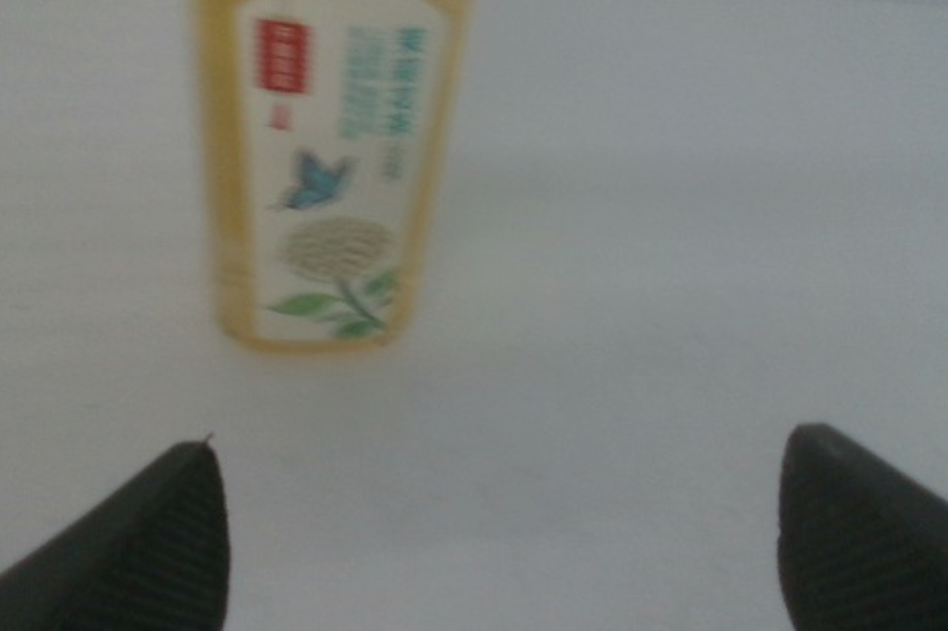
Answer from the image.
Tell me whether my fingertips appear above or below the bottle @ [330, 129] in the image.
The fingertips appear below the bottle @ [330, 129] in the image.
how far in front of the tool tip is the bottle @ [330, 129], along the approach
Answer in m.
The bottle @ [330, 129] is 0.100 m ahead.
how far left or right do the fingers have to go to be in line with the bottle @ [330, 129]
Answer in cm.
It's 3.5 cm left.
